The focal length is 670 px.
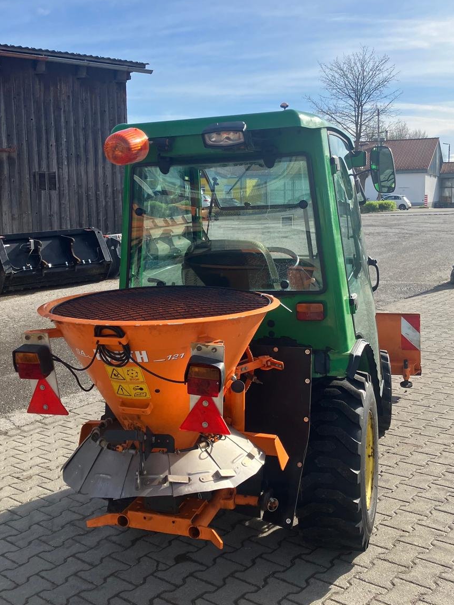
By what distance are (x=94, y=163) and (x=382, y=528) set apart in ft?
44.0

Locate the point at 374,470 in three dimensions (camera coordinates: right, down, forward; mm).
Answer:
(871, 992, 4083)

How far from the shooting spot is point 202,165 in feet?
12.7

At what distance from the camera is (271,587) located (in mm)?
3372

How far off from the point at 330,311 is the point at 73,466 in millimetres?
1508

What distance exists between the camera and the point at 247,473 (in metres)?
2.99

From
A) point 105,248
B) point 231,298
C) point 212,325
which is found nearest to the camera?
point 212,325

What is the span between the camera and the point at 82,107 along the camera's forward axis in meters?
15.5

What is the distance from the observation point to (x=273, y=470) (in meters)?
3.43

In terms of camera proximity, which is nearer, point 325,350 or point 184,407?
point 184,407

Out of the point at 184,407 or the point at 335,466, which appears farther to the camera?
the point at 335,466

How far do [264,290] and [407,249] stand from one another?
1607 cm

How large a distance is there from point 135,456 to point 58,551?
3.83 ft

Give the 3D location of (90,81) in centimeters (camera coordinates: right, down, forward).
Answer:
(-321, -523, 1561)

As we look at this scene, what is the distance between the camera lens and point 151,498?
3101mm

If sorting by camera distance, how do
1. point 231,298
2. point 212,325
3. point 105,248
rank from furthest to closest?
point 105,248 → point 231,298 → point 212,325

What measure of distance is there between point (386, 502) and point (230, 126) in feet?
8.34

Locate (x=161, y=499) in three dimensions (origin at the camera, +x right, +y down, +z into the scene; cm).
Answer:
(-30, 89, 308)

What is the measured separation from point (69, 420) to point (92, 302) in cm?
280

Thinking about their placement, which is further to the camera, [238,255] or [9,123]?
[9,123]

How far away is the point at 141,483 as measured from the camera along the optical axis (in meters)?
2.91

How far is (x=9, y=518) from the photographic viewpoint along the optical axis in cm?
413

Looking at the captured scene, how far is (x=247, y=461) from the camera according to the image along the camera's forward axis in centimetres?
305
